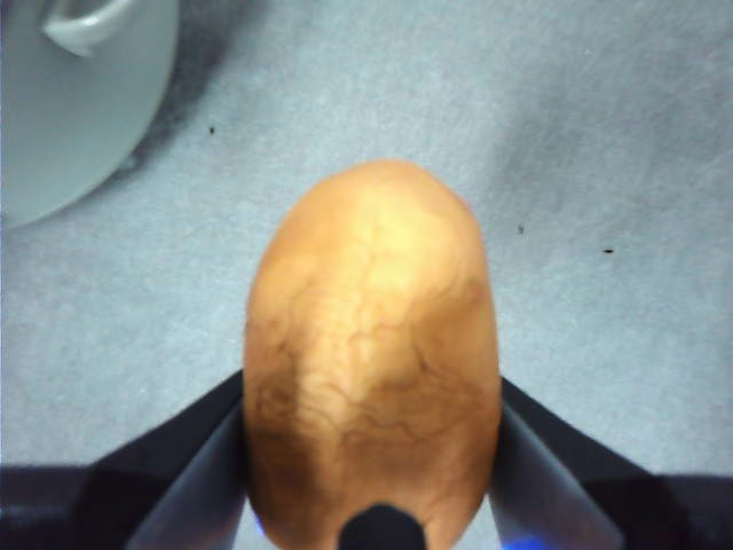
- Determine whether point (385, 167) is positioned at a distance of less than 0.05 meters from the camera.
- No
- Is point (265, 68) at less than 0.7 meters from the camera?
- Yes
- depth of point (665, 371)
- 0.312 meters
